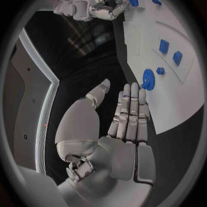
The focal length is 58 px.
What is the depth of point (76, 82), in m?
1.127
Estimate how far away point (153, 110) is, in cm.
16.8
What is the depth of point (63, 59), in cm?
101.3
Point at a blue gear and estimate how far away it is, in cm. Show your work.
Location: (148, 79)
Opposite edges: (148, 90), (149, 69)
Size in pixels = sqrt((149 - 148)^2 + (90 - 69)^2) = 21 px
Actual size: about 5.9 cm
Distance from the camera = focal length * actual size / size in pixels = 58 * 5.9 / 21 = 16.3 cm
